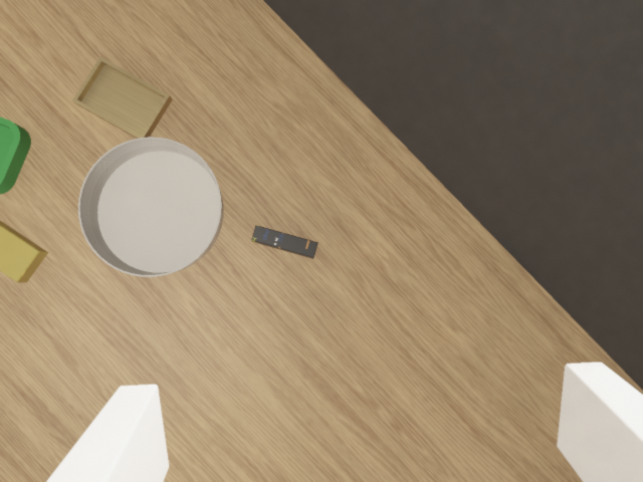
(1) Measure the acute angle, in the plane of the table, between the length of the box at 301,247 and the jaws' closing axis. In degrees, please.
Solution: 18 deg.
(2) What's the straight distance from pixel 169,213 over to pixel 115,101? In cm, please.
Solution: 11.9 cm.
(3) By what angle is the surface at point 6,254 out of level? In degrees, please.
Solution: 0 deg.
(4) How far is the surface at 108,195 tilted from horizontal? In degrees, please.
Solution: 0 deg.
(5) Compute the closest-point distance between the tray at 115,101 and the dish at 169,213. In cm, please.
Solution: 0.8 cm.
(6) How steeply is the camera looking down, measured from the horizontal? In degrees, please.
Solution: 85 deg.
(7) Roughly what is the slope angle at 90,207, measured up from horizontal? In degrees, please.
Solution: 85 deg.
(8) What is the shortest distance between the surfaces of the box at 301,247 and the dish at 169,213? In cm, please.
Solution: 3.1 cm.
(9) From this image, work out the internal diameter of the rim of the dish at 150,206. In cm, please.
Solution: 12.1 cm.
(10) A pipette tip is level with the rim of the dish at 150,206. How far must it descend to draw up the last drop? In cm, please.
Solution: 3.1 cm.
